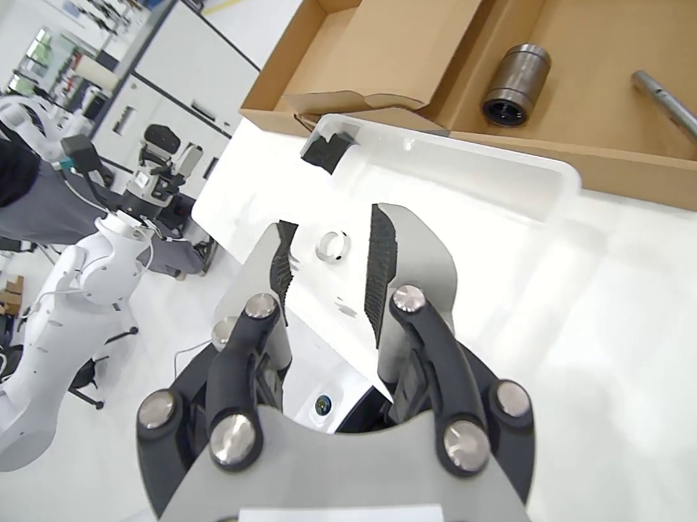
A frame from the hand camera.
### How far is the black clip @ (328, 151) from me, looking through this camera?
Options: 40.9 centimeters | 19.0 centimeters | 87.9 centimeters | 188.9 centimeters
40.9 centimeters

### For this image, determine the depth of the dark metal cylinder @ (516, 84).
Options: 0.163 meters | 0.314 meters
0.314 meters

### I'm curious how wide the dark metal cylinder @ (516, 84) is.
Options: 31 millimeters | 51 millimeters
51 millimeters

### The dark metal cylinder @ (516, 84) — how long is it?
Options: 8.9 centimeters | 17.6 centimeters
8.9 centimeters

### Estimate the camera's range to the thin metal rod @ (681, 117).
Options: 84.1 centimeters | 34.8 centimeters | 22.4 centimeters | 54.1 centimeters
22.4 centimeters

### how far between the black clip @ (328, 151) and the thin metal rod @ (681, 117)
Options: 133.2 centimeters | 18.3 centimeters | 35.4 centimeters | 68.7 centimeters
35.4 centimeters

